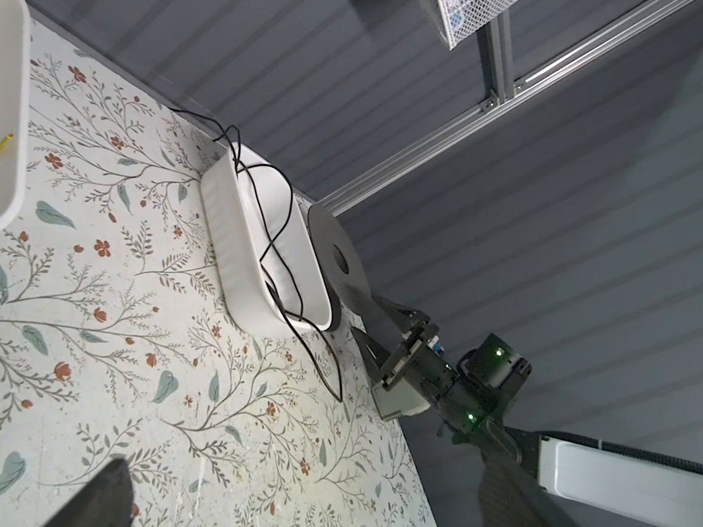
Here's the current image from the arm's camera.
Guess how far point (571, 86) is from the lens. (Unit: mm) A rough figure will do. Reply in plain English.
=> The depth is 855 mm.
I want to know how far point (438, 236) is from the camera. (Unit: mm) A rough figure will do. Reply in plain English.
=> Maybe 905 mm.
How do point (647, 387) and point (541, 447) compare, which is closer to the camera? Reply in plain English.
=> Looks like point (541, 447).
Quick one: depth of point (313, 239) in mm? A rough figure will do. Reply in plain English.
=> About 622 mm from the camera.
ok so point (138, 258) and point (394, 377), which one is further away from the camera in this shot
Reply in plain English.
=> Point (394, 377), I'd say.
